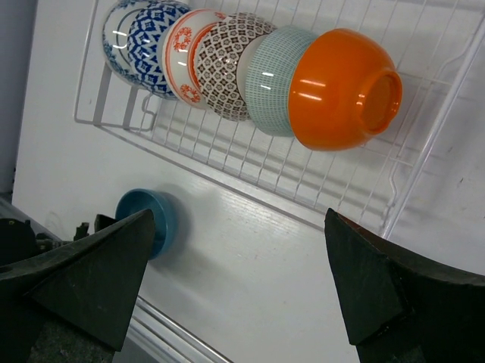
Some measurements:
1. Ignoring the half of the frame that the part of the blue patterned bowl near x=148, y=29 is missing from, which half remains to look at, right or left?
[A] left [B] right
A
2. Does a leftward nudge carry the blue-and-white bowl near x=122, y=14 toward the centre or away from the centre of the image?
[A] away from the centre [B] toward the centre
A
